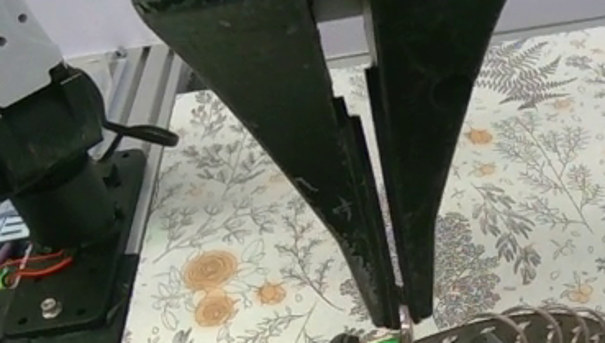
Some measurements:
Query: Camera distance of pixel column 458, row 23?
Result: about 11 centimetres
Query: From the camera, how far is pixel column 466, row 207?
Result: about 51 centimetres
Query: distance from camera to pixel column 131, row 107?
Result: about 73 centimetres
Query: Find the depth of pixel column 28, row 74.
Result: about 47 centimetres
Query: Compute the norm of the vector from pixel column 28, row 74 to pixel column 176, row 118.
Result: about 23 centimetres
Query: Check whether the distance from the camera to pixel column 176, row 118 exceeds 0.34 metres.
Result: yep
